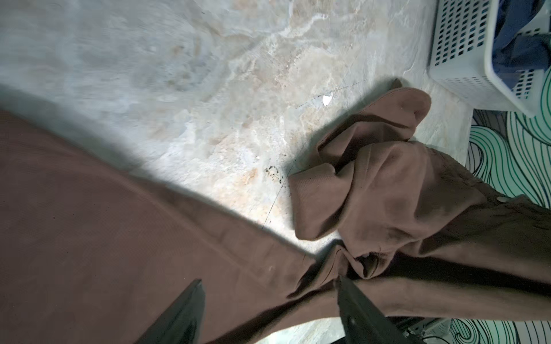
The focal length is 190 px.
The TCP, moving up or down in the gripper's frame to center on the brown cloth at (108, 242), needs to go 0.050 m down.
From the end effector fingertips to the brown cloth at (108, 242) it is 0.183 m.
